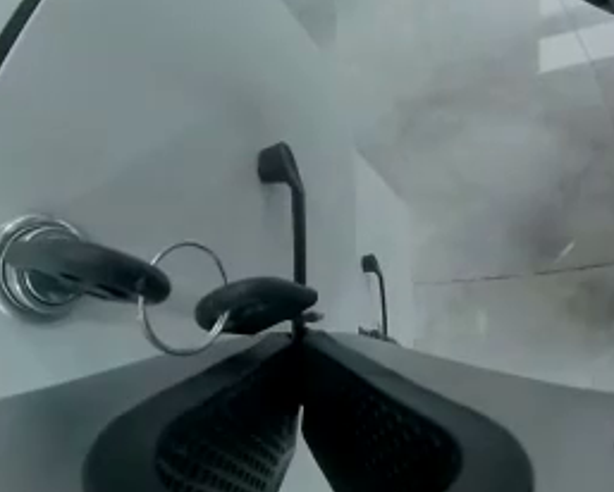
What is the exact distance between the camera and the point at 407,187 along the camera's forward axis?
503 millimetres

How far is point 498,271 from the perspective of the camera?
41.7cm

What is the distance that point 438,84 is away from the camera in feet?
1.651

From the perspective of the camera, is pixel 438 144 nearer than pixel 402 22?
Yes

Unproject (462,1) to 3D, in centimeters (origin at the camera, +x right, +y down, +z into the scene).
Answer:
(28.0, -41.3, 50.5)

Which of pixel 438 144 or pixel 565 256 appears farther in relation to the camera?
pixel 438 144

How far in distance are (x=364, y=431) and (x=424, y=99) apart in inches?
20.90

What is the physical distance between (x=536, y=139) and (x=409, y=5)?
363 millimetres

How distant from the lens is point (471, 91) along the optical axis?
18.58 inches

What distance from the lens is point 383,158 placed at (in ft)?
1.743

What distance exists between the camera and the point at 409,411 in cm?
7.2

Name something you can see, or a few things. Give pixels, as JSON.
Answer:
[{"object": "black drawer handle", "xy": [299, 225]}, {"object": "key", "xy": [72, 268]}]

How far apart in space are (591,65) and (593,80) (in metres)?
0.025

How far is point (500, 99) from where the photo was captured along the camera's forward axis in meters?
0.448

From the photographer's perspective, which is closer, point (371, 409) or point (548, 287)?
point (371, 409)

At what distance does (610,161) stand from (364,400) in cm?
46.3

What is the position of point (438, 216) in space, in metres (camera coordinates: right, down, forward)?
(0.175, -0.035, 0.470)

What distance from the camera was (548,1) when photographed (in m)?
0.421
